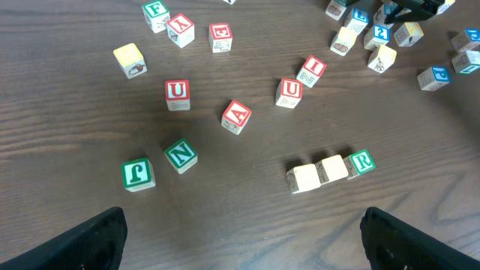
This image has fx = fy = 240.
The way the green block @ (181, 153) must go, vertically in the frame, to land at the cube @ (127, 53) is up.
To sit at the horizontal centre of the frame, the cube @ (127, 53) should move right.
